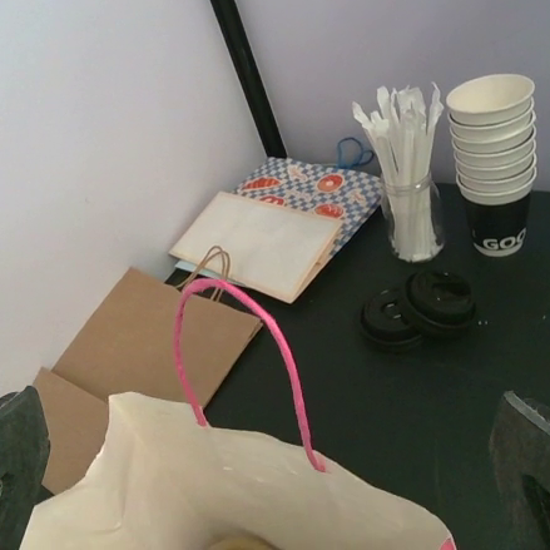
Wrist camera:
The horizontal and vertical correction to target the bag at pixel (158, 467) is 64mm left and 158mm down.
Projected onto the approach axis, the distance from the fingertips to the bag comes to 124mm.
